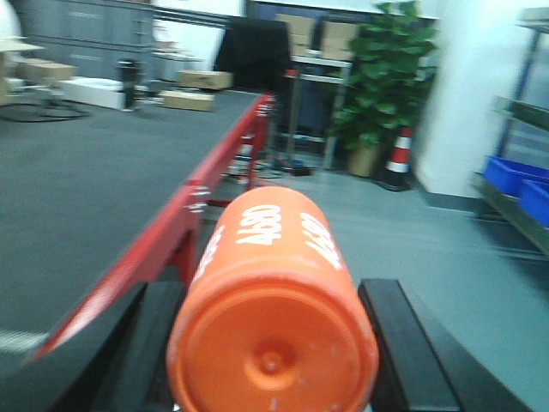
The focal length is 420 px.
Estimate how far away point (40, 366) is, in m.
0.074
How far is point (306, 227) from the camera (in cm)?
11.3
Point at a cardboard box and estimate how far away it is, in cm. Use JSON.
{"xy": [187, 100], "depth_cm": 203.5}
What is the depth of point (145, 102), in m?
2.099
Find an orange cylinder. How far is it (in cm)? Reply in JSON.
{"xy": [273, 335], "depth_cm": 8.7}
